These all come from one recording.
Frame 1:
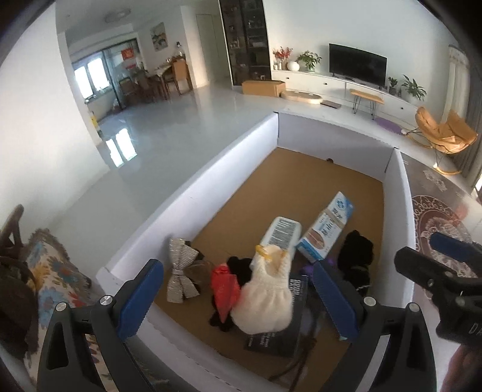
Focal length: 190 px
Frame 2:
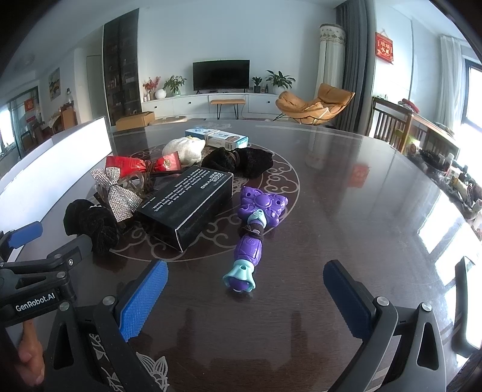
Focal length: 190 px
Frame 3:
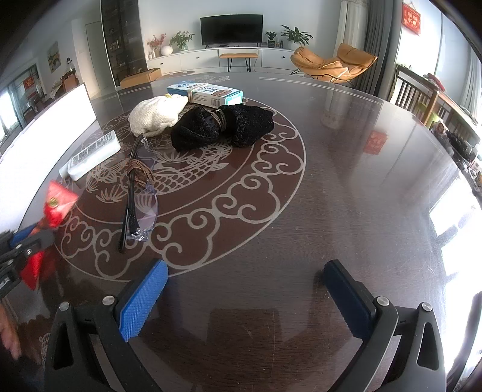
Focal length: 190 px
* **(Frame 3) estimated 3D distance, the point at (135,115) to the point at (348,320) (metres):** 0.3
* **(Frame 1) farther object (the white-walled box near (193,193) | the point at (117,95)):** point at (117,95)
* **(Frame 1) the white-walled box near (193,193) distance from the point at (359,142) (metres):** 0.4
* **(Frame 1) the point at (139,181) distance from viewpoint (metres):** 1.3
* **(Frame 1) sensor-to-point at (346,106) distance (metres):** 2.0
